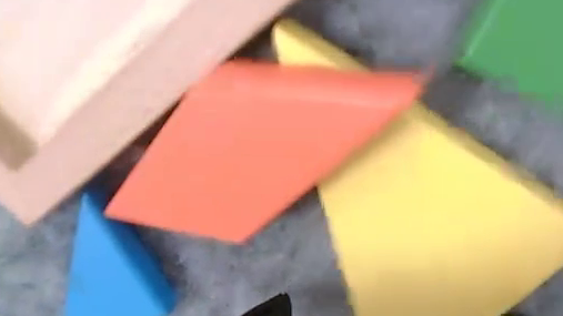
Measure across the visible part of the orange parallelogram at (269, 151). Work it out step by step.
Physical span ~ 2.7 cm
Edge pixels: (208, 75), (303, 193)
Apparent span = sqrt((303 - 208)**2 + (193 - 75)**2) = 151 px
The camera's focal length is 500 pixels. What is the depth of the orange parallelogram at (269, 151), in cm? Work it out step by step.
Depth = focal length * physical span / apparent span = 500 * 2.7 / 151 = 8.9 cm
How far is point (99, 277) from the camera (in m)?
0.120
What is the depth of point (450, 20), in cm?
9.1
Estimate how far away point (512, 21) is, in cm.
8.2
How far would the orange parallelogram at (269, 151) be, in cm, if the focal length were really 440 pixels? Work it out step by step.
Depth = focal length * physical span / apparent span = 440 * 2.7 / 151 = 7.9 cm
